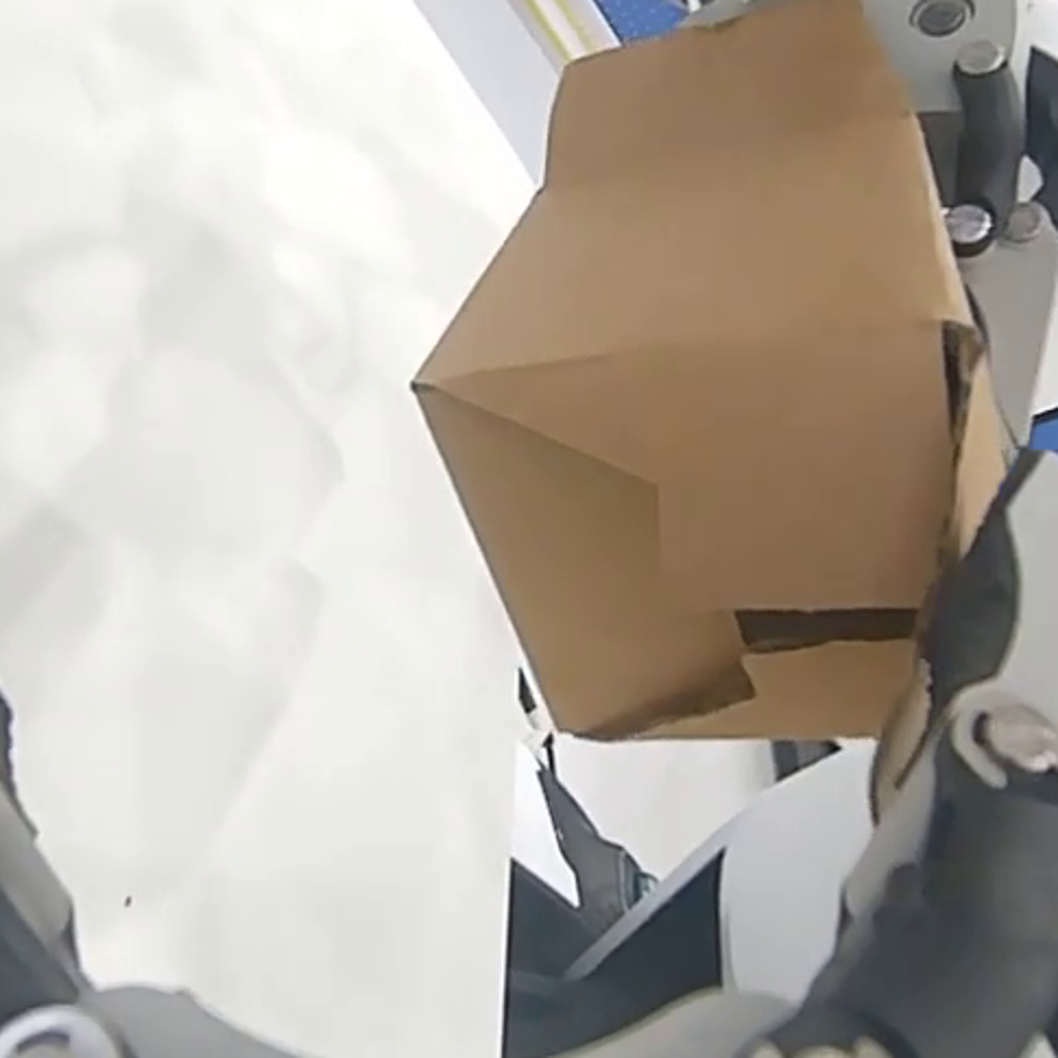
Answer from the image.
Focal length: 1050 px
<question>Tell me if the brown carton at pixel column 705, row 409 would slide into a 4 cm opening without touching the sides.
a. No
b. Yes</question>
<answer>a.</answer>
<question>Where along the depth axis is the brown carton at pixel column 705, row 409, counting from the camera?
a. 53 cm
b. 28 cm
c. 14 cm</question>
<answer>c.</answer>
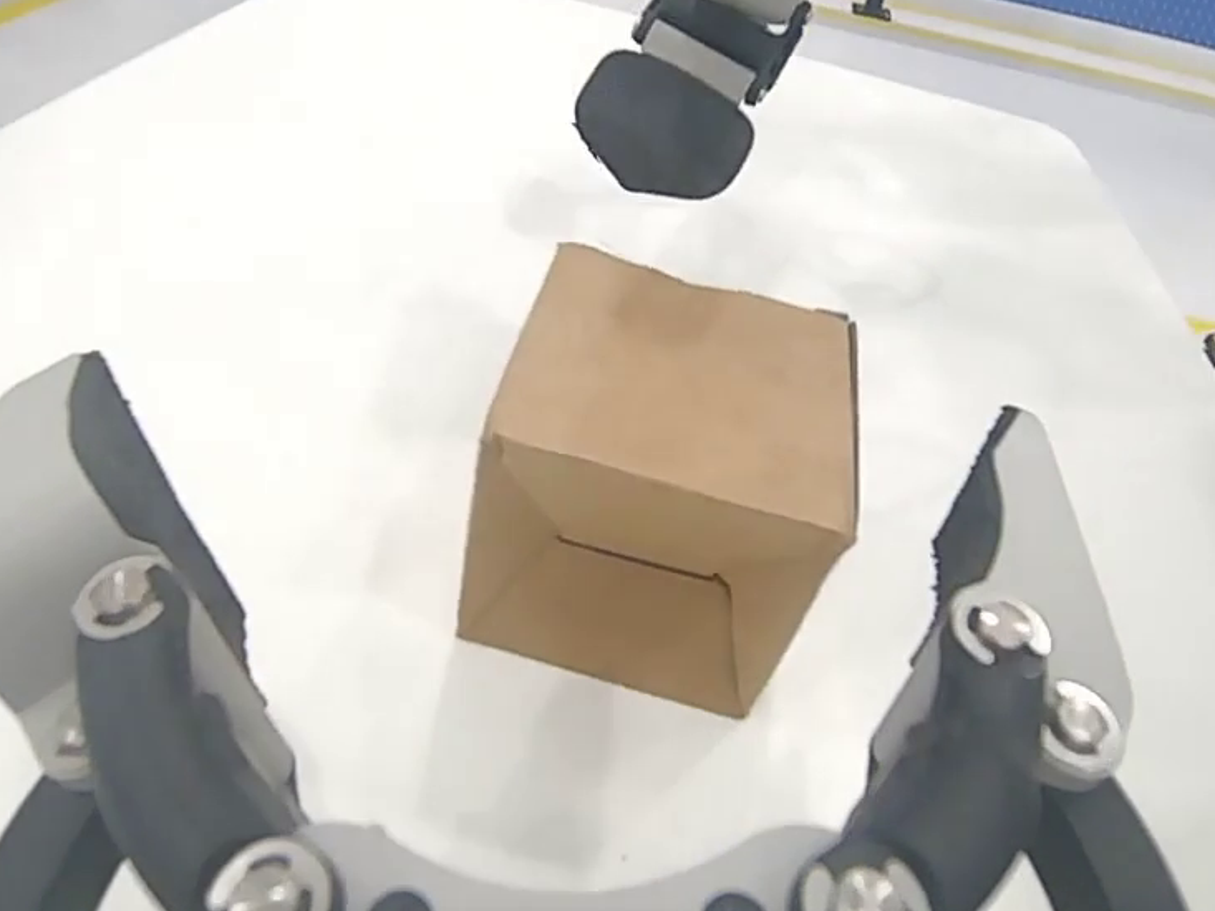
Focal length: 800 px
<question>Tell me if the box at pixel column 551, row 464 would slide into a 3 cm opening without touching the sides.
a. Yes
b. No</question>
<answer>b.</answer>
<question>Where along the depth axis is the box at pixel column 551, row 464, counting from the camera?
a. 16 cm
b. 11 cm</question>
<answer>a.</answer>
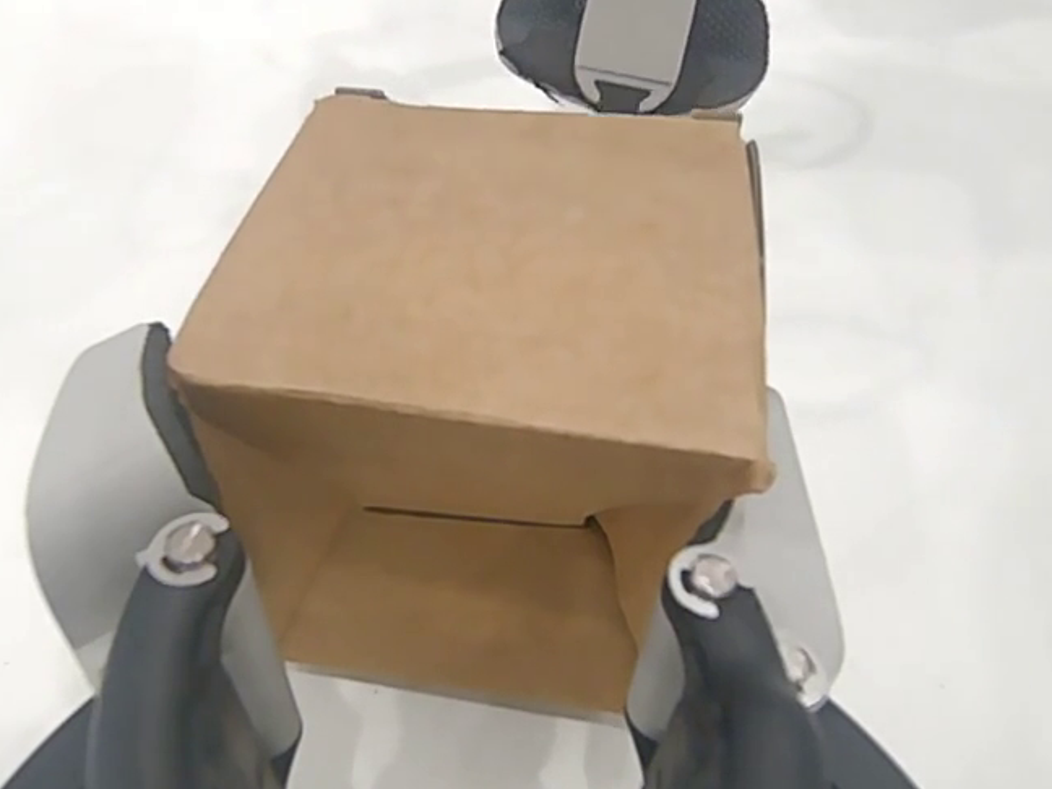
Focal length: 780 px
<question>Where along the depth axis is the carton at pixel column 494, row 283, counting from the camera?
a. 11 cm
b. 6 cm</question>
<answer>a.</answer>
